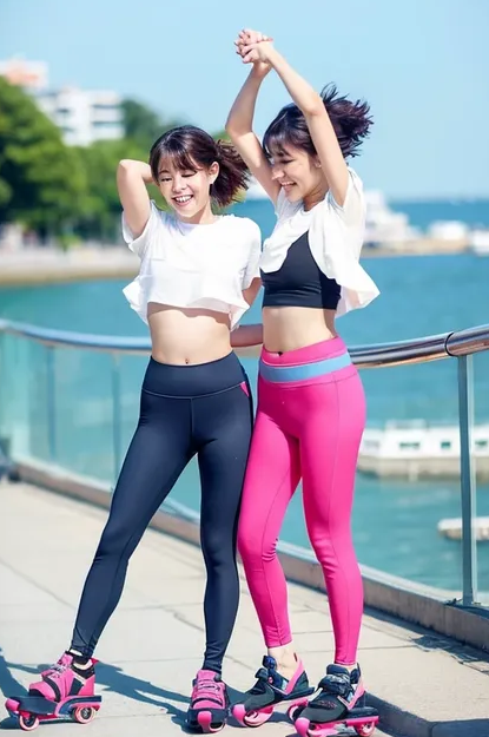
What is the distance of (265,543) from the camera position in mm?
4271

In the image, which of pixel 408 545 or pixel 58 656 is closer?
pixel 58 656

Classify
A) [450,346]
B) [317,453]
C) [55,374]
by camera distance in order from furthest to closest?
[55,374], [450,346], [317,453]

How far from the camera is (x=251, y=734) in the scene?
14.1 feet

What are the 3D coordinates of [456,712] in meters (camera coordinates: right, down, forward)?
(0.60, 0.98, 4.22)

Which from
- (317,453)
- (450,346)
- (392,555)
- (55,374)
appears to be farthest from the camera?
(392,555)

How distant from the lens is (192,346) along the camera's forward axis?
4340mm

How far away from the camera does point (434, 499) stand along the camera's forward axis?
77.8 ft

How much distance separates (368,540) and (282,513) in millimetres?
18991

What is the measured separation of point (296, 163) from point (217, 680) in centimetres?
151

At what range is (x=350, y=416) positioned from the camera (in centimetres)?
418

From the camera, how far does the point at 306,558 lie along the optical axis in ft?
20.4

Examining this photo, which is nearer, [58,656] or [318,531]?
[318,531]

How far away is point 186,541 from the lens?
289 inches

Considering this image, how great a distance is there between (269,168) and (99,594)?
134 centimetres

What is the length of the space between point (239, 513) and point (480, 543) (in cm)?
117

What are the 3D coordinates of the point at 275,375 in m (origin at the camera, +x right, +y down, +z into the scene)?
(0.09, 0.02, 4.20)

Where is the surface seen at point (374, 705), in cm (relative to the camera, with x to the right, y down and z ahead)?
(39, 101, 445)

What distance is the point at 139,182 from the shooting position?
436 centimetres

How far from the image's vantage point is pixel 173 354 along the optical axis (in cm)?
435

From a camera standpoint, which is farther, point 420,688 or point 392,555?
point 392,555

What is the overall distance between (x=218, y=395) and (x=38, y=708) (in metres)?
1.04

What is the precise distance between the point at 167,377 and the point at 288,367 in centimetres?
39
